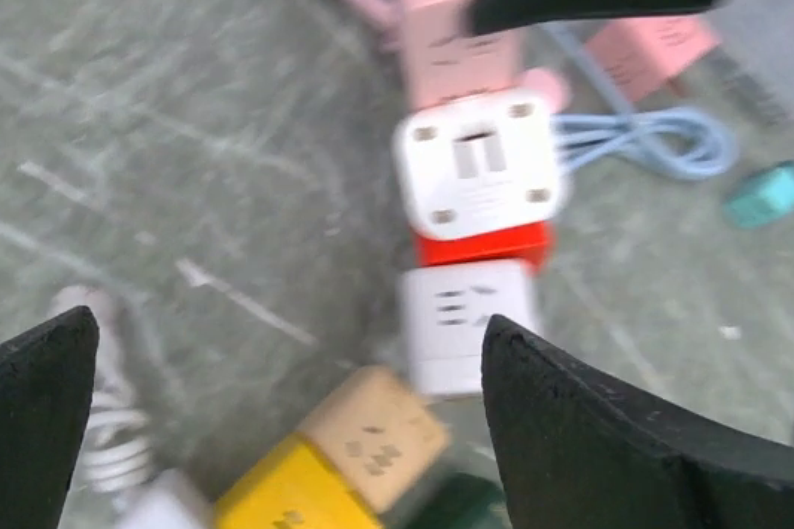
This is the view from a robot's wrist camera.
Would the white plug adapter @ [481, 176] make it through a 3 centimetres-wide passage?
No.

How far back from the lens is the white plug adapter @ [481, 176] (centimeters)?
27.0 centimetres.

Find the depth of the pink socket block @ [644, 49]. Measure in centimeters.
45.1 centimetres.

